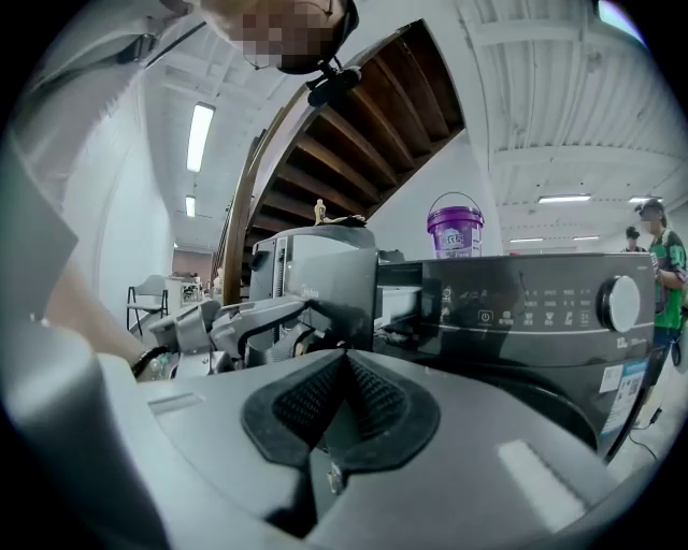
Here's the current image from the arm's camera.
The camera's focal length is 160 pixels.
The camera is separated from point [214, 227] by 437cm.
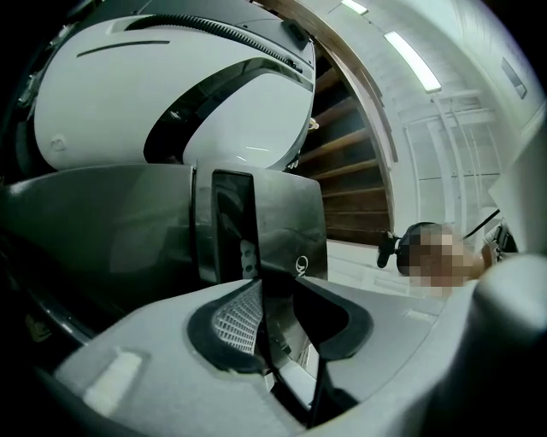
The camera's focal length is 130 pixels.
The camera is separated from point [367, 247] by 138cm.
